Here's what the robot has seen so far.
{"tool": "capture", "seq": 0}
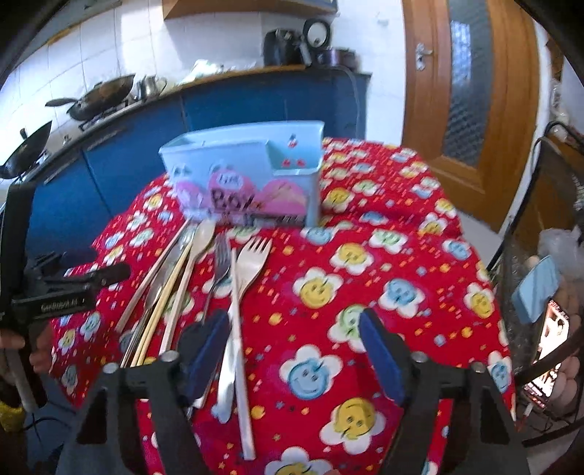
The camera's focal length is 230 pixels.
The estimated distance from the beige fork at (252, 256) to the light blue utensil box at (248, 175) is 8.2 cm.
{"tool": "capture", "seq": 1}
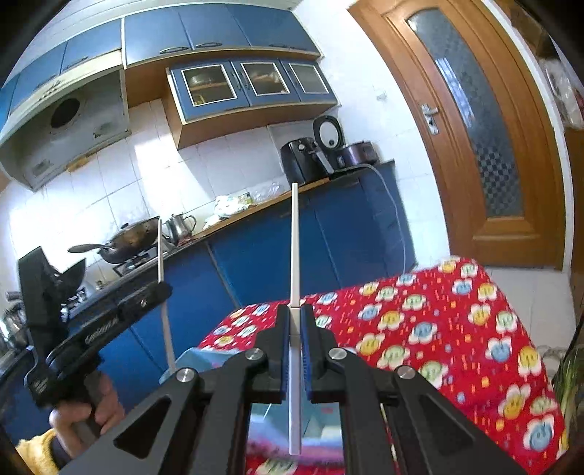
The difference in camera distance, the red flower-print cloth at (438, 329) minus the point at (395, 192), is -108.2 cm.
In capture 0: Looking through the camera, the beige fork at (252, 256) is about 20.6 cm away.
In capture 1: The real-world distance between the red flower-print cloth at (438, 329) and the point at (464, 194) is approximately 117.4 cm.
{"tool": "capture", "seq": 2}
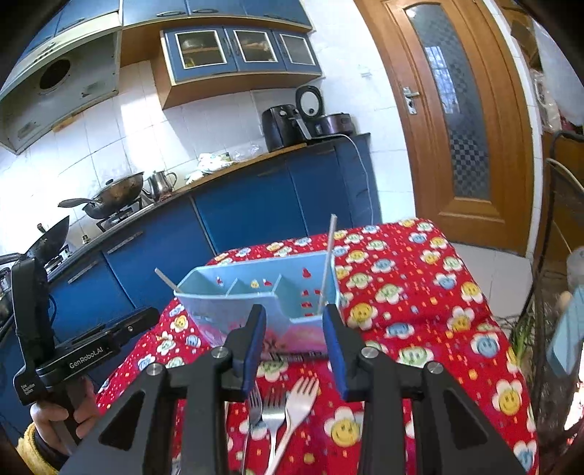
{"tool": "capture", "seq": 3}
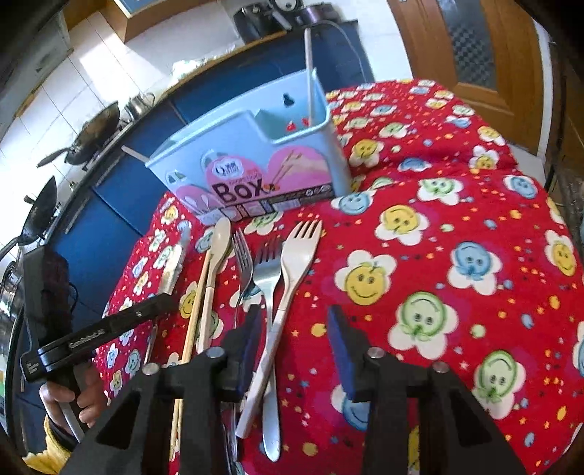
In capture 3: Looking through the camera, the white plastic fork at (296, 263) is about 15.7 cm away.
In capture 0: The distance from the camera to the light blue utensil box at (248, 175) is 21.5 cm.
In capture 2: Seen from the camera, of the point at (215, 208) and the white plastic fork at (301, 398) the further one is the point at (215, 208).
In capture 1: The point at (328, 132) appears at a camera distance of 139.1 cm.
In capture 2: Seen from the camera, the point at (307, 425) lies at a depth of 16.3 cm.
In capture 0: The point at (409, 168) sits 35.3 cm from the camera.
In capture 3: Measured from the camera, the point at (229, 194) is 20.6 cm away.
